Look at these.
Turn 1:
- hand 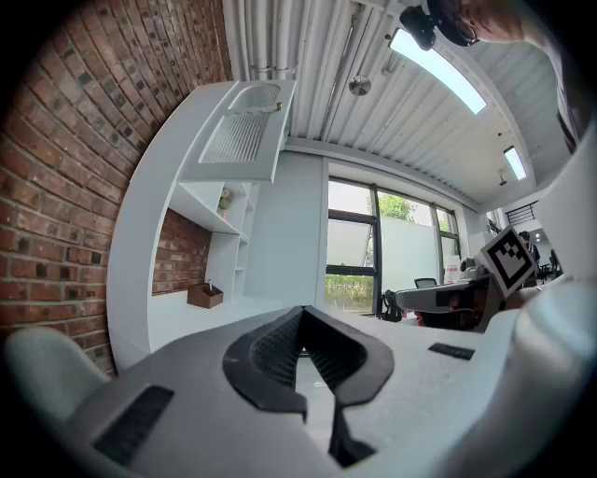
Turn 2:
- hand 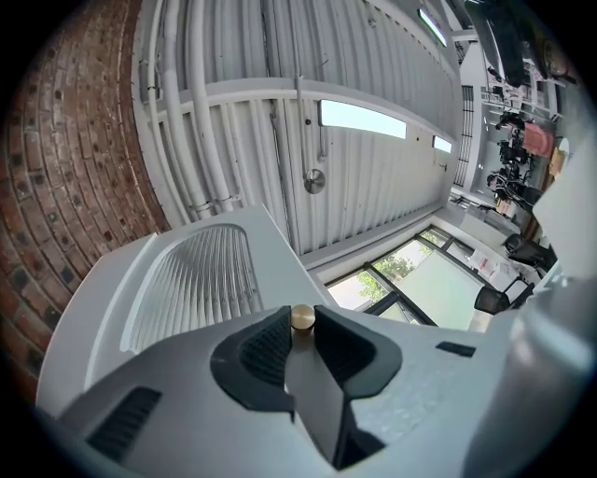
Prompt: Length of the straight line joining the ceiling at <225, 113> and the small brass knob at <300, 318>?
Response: Around 144 cm, point to point.

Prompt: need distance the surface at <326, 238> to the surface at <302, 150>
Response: Approximately 122 cm.

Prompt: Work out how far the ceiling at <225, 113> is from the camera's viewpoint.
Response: The ceiling at <225, 113> sits about 85 cm away.

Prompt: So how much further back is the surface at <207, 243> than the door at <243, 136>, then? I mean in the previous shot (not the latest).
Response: The surface at <207, 243> is 69 cm farther back.

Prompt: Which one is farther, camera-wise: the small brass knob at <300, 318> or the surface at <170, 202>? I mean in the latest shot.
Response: The surface at <170, 202> is further.

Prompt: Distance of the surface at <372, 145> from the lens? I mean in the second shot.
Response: Its depth is about 154 cm.

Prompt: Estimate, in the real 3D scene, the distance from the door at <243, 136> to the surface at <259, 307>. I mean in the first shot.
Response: Around 103 cm, point to point.

